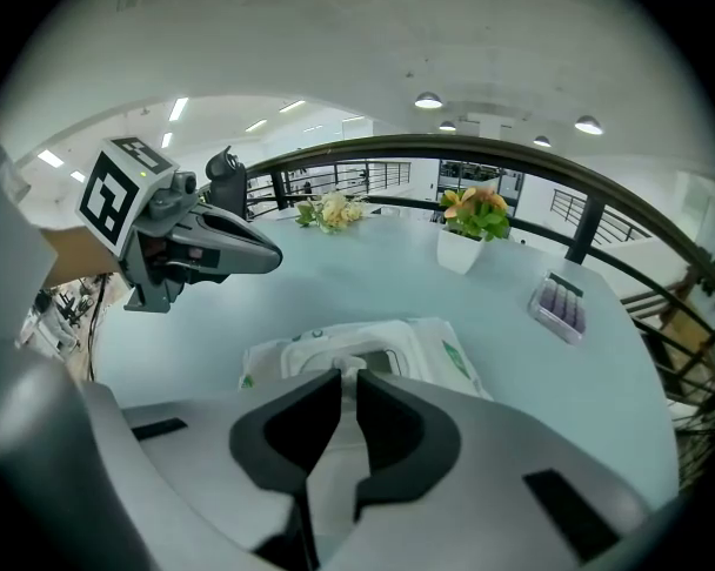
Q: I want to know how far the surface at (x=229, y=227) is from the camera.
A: approximately 16.3cm
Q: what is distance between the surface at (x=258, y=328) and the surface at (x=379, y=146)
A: approximately 64.9cm
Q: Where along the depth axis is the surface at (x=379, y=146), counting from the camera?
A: approximately 51.7cm
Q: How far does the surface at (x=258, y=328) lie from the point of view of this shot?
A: approximately 19.7cm
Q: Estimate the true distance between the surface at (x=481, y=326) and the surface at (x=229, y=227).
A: approximately 31.1cm
